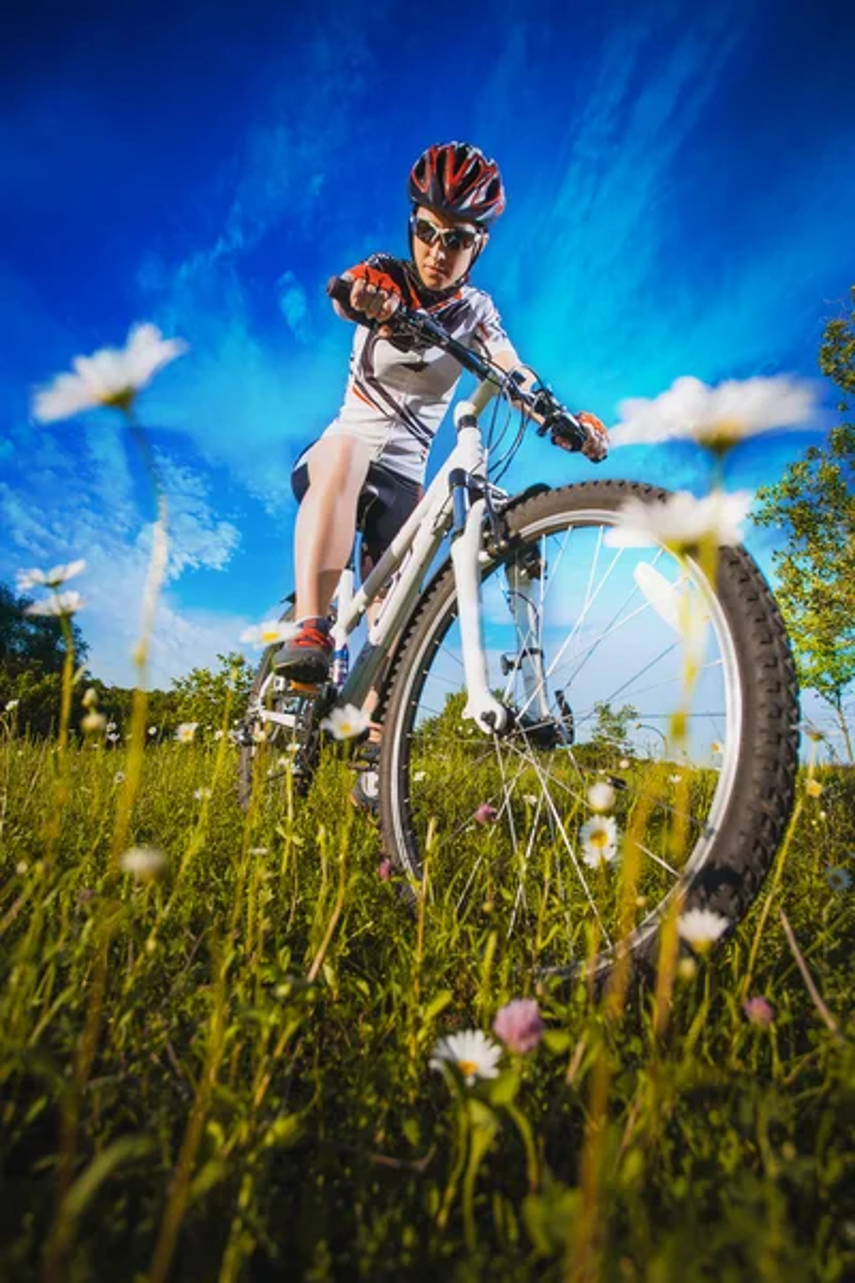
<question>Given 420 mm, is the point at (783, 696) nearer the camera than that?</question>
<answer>No.</answer>
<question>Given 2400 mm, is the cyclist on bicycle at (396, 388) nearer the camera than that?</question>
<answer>Yes.</answer>
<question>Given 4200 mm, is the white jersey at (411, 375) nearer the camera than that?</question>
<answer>Yes.</answer>
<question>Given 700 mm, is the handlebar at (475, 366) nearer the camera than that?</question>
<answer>No.</answer>
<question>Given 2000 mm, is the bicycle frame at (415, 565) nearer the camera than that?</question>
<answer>Yes.</answer>
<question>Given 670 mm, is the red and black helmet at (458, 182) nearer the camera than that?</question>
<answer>No.</answer>
